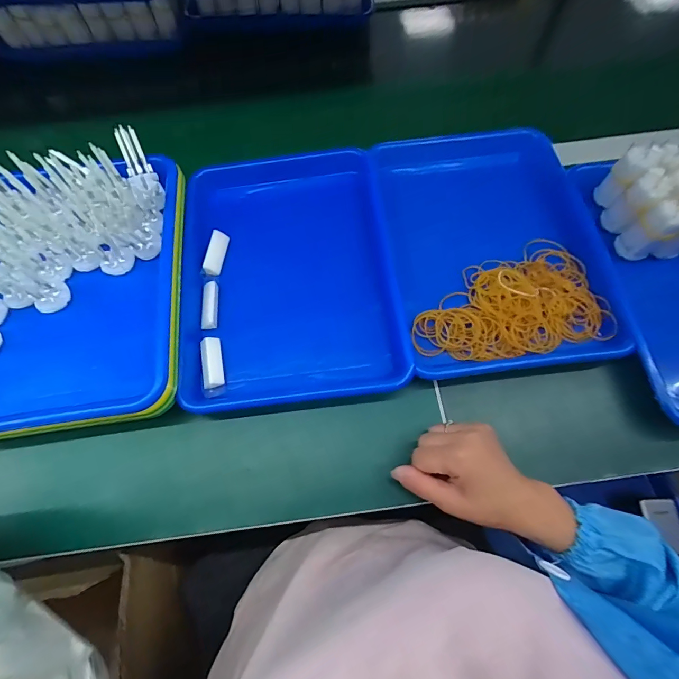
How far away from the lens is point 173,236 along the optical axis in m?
0.421

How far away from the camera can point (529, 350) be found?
402mm

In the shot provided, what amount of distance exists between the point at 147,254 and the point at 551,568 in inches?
19.30

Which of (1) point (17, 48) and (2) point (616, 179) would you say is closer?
(2) point (616, 179)

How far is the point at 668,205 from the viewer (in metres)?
0.380

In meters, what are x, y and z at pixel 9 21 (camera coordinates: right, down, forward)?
(-0.544, -0.525, 0.602)

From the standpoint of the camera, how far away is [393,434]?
15.26 inches

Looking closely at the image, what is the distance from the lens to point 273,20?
2.246 ft

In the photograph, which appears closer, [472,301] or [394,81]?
[472,301]

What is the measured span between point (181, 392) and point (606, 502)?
0.645 m

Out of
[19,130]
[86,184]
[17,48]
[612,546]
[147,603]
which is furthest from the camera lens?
[19,130]

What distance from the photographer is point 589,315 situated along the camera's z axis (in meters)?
0.414

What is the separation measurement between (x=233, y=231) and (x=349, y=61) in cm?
54.2

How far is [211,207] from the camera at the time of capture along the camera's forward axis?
488 mm

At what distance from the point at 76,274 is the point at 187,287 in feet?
0.429

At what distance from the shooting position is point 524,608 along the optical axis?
0.712ft

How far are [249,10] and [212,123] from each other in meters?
0.249

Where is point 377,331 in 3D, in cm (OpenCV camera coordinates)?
(4.3, -0.9, 41.7)

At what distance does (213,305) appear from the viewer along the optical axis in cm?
42.4

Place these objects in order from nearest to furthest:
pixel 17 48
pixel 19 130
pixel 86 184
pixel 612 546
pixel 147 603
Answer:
pixel 612 546
pixel 147 603
pixel 86 184
pixel 17 48
pixel 19 130

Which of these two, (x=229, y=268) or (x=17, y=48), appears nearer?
(x=229, y=268)

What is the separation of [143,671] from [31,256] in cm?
45.1

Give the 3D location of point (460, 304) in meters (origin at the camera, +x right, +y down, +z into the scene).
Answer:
(0.145, -0.042, 0.437)
